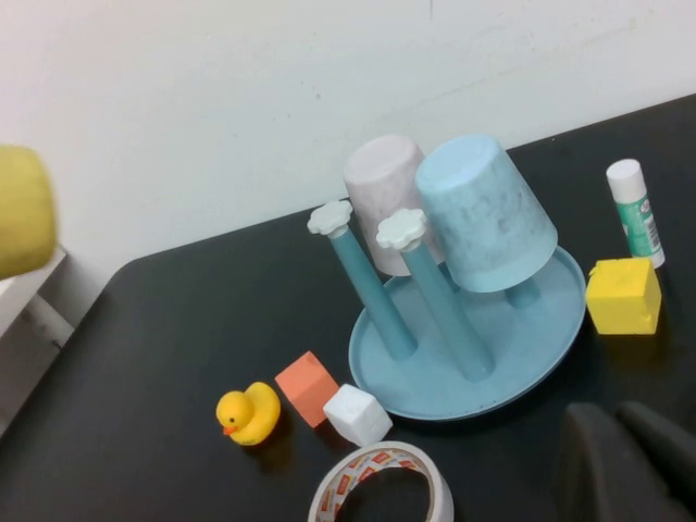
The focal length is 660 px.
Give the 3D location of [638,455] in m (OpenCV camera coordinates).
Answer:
(0.042, 0.026, 0.093)

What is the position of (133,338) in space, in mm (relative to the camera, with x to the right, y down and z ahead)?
(-209, 70, 668)

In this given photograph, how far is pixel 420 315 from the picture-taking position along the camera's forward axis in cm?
46.6

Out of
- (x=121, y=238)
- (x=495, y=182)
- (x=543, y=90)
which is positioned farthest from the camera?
(x=121, y=238)

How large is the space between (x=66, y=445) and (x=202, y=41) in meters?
0.381

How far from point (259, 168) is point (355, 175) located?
299 millimetres

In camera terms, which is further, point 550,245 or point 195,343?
point 195,343

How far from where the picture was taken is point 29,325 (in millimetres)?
887

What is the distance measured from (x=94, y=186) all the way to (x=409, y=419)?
0.534 metres

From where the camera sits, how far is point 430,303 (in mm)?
379

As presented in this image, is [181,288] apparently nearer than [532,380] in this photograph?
No

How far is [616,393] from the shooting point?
1.171 feet

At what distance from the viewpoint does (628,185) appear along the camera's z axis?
1.239ft

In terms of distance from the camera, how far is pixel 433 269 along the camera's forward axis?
1.197ft

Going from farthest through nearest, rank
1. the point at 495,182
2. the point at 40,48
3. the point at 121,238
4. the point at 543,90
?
the point at 121,238 > the point at 40,48 > the point at 543,90 > the point at 495,182

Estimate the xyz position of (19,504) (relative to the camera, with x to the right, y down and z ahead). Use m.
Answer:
(-0.268, 0.197, 0.554)

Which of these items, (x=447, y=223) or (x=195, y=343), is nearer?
(x=447, y=223)

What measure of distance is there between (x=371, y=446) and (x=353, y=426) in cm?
1.8

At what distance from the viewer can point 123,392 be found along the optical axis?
60.1 cm

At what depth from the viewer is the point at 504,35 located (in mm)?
521

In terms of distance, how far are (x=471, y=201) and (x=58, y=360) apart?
535 mm

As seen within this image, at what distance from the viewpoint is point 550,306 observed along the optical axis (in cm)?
41.8

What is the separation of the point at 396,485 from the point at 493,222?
15.9 cm
